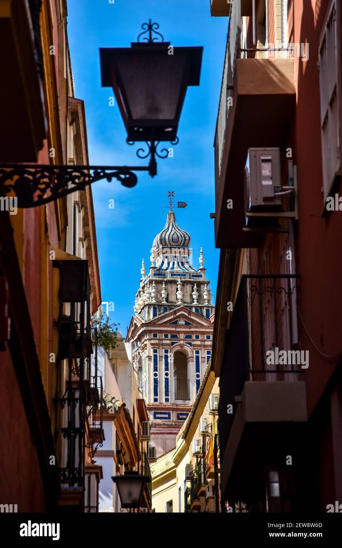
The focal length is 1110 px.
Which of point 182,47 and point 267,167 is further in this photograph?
point 267,167

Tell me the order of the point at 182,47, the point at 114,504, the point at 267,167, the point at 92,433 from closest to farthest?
the point at 182,47 → the point at 267,167 → the point at 92,433 → the point at 114,504

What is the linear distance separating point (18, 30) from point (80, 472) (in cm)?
931

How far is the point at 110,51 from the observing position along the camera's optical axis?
21.9 feet

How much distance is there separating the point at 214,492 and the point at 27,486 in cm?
1925

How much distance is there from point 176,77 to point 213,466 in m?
24.2

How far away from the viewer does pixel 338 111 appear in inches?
302

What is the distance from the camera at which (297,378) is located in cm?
941

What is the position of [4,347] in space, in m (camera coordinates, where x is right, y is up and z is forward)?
(-1.00, -0.44, 6.70)

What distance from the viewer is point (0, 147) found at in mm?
6582

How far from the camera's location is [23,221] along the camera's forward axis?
10.2 meters

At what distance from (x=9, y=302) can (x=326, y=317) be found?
94.9 inches

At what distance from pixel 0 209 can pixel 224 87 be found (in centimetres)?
491

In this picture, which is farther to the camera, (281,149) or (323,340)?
(281,149)

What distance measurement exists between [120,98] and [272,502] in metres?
4.24

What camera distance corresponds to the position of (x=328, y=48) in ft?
26.9

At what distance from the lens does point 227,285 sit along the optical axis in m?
19.5

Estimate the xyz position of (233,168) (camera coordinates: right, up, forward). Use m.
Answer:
(0.64, 1.08, 11.34)

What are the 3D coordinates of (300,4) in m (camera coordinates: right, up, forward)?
(1.12, 2.33, 9.61)

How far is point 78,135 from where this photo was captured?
21453 mm

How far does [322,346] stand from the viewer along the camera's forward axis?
8250mm

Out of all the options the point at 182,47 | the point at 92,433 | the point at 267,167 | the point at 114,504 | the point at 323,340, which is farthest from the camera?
the point at 114,504

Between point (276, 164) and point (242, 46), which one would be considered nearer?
point (276, 164)
